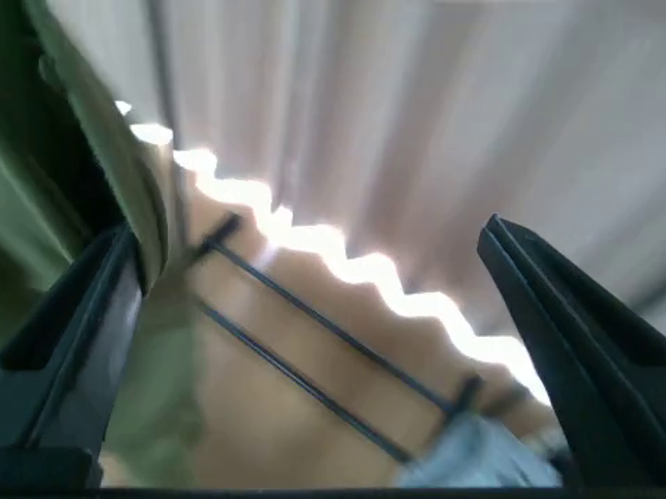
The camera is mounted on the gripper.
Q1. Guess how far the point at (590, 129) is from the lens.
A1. I'd estimate 24.6in.

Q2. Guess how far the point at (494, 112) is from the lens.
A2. I'd estimate 26.3in.

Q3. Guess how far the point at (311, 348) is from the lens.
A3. I'd estimate 38.6in.

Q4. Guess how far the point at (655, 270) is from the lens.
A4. I'd estimate 28.6in.

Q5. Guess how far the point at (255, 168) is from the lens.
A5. I'd estimate 40.4in.

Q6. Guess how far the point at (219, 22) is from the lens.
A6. I'd estimate 30.5in.

